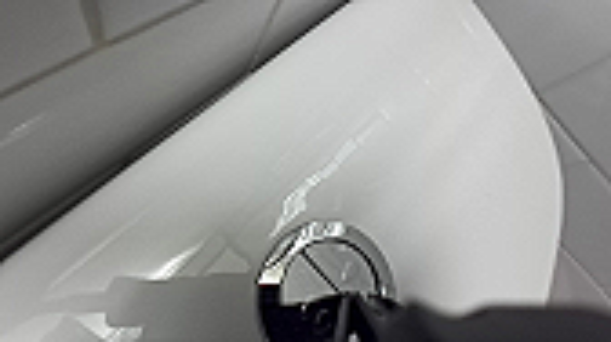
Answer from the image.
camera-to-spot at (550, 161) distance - 9.3in
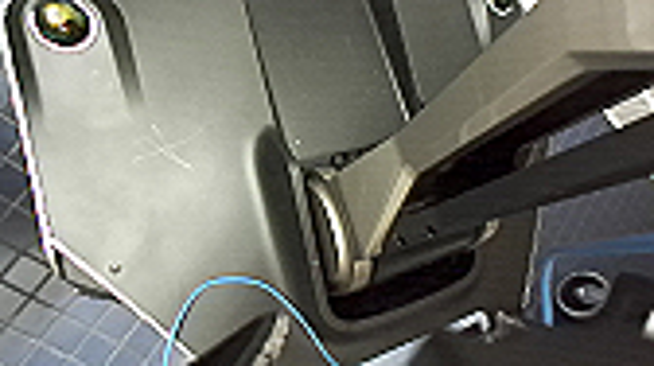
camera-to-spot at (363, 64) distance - 17.9in
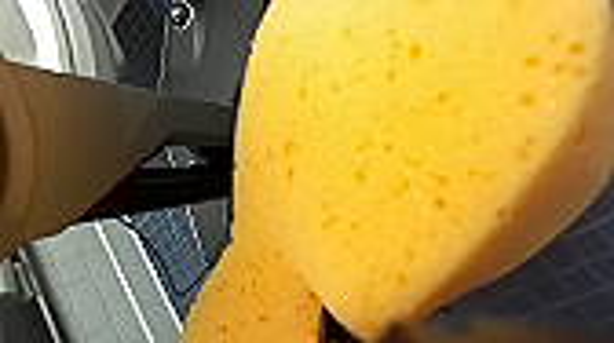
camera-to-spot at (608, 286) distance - 20.5in
